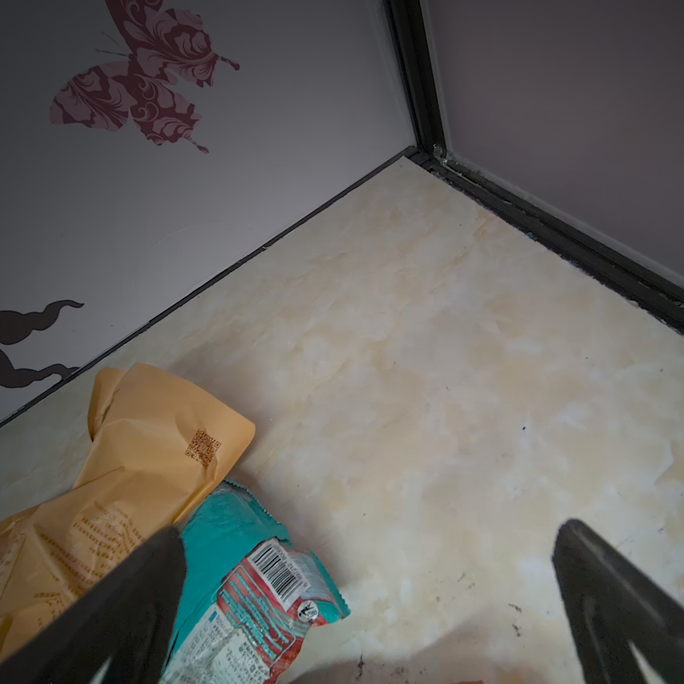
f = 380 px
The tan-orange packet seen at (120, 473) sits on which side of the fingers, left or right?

Left.

